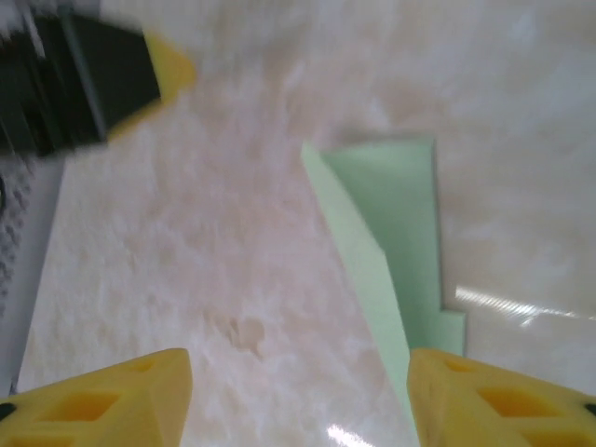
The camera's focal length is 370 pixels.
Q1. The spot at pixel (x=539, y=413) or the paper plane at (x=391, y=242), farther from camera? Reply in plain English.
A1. Comparing the spot at pixel (x=539, y=413) with the paper plane at (x=391, y=242), the object at greater depth is the paper plane at (x=391, y=242).

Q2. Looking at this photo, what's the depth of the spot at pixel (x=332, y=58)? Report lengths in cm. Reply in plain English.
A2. The camera is separated from the spot at pixel (x=332, y=58) by 26.4 cm.

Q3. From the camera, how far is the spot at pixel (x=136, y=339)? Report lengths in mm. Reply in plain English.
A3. Relative to the camera, the spot at pixel (x=136, y=339) sits at a depth of 375 mm.

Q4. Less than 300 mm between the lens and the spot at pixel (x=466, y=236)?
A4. Yes.

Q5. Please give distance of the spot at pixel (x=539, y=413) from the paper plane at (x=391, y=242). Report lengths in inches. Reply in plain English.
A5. The actual distance between the spot at pixel (x=539, y=413) and the paper plane at (x=391, y=242) is close to 6.0 in.

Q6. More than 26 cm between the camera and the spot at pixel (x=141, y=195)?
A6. Yes.

